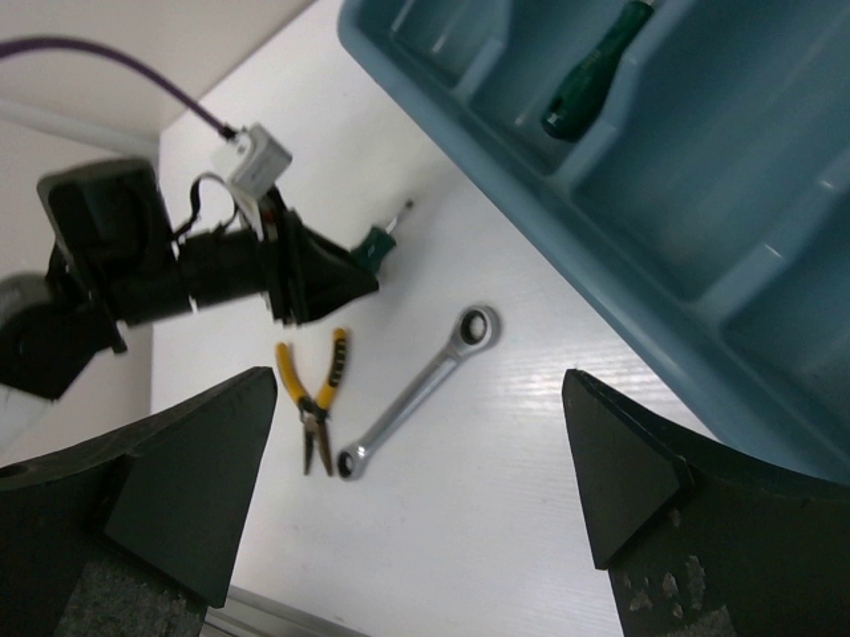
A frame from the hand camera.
Left or right of the claw is the teal-blue divided plastic tray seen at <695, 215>?
=> The teal-blue divided plastic tray? right.
Does the wrench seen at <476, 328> lie closer than 20 cm to the tips of the claw?
=> No
Tell me the gap between the fingertips and the green-handled screwdriver seen at <577, 102>. Measure in centimetres. Roughly is fine.
=> 28 cm away.
quick check: the pliers left or right of the tool tip
=> Left, no doubt.
How far forward, along the gripper's axis, is the pliers from the tips of the jaws? Measure in centimetres. Roughly is fine.
=> About 19 cm along the axis.
